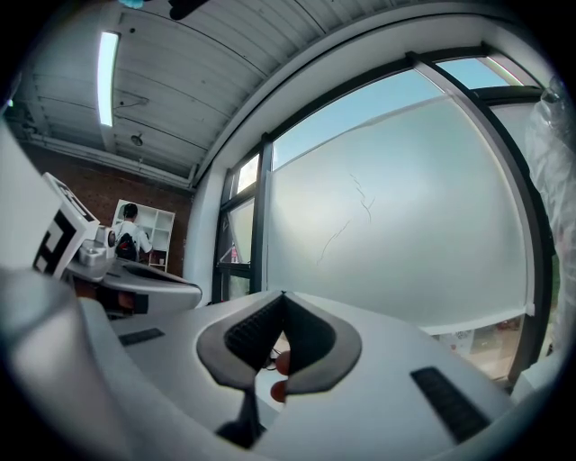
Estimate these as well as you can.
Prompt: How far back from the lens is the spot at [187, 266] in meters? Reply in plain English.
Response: Roughly 1.81 m from the viewpoint.

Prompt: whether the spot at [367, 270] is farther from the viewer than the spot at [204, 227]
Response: No.

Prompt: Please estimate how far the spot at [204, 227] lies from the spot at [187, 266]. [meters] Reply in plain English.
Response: Roughly 0.78 m in a straight line.

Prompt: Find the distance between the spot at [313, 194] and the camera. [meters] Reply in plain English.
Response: About 0.93 m from the camera.

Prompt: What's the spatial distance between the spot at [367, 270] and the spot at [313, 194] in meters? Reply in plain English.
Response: ~0.59 m

